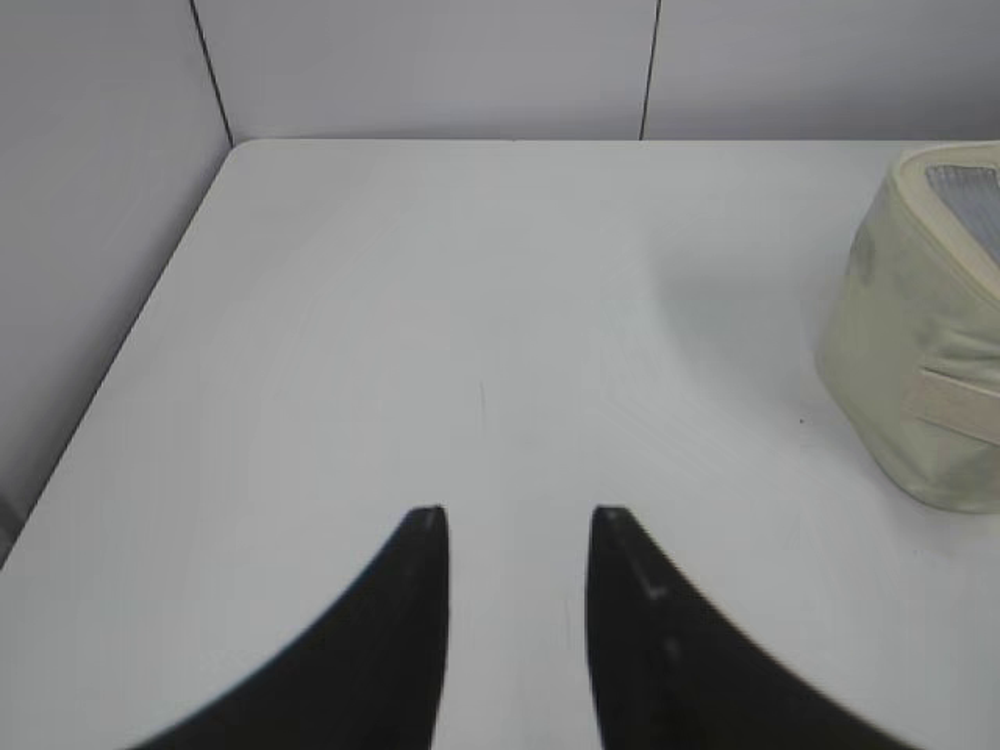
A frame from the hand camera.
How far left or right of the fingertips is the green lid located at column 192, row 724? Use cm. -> No green lid in this image
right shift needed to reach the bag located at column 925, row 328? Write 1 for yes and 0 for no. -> 1
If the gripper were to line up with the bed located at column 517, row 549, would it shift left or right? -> Can't see any bed
